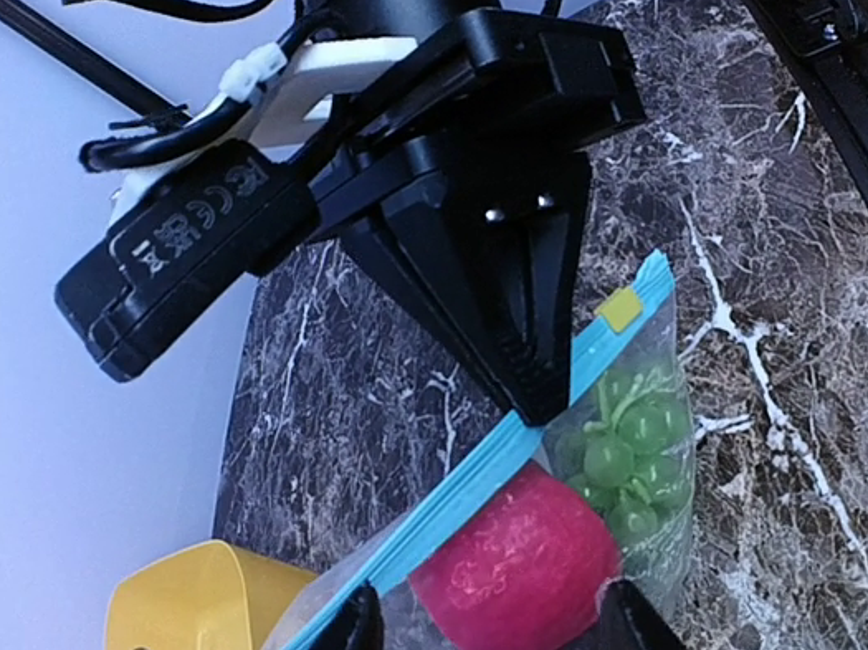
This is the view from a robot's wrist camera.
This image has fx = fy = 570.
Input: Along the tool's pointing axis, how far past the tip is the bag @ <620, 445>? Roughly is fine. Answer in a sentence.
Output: The bag @ <620, 445> lies ahead of the gripper tips, along the gripper axis, by 0.10m.
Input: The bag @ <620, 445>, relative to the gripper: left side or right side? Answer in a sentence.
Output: Relative to my fingers, the bag @ <620, 445> is on my right.
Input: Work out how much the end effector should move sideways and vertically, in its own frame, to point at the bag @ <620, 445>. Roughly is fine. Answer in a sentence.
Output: Aligning the claw with the bag @ <620, 445> in gripper coordinates takes 0.05m to the right and 0.04m down.
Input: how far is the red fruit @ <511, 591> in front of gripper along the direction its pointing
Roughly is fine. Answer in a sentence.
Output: The gripper's remaining advance to be level with the red fruit @ <511, 591> is 0.04m.
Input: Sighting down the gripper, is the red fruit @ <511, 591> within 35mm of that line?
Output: no
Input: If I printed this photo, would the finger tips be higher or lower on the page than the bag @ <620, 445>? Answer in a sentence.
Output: In the photo, the finger tips appear lower than the bag @ <620, 445>.
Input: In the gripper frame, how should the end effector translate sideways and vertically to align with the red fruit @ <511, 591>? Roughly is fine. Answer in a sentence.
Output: In the tool frame, pointing the fingers straight at the red fruit @ <511, 591> calls for a shift of 0.01m to the right and 0.05m down.
